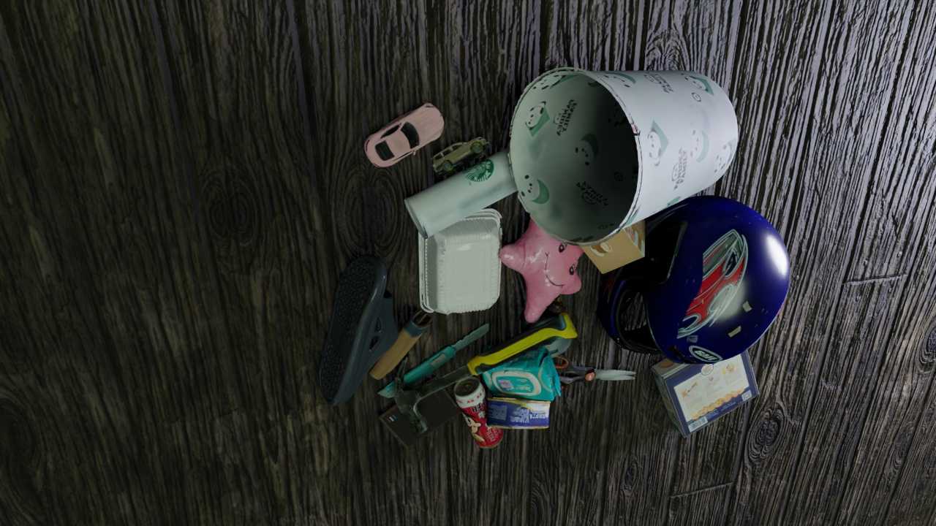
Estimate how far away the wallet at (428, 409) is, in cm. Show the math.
Edge pixels: (388, 431), (451, 395)
True size across the view ≈ 12.7 cm
Size in pixels = √((451 − 388)² + (431 − 395)²) = 73 px
Focal length ≈ 670 px
Depth = focal length × true size / size in pixels = 670 × 12.7 / 73 = 116.6 cm
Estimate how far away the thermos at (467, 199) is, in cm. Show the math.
Edge pixels: (412, 219), (511, 170)
True size across the view ≈ 16.4 cm
Size in pixels = √((511 − 412)² + (219 − 170)²) = 110 px
Depth = focal length × true size / size in pixels = 670 × 16.4 / 110 = 99.9 cm
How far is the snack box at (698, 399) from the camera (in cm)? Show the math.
Edge pixels: (663, 402), (752, 367)
True size across the view ≈ 18.9 cm
Size in pixels = √((752 − 663)² + (402 − 367)²) = 96 px
Depth = focal length × true size / size in pixels = 670 × 18.9 / 96 = 131.9 cm
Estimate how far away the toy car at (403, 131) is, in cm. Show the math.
Edge pixels: (367, 158), (441, 113)
True size across the view ≈ 12.3 cm
Size in pixels = √((441 − 367)² + (158 − 113)²) = 87 px
Depth = focal length × true size / size in pixels = 670 × 12.3 / 87 = 94.7 cm
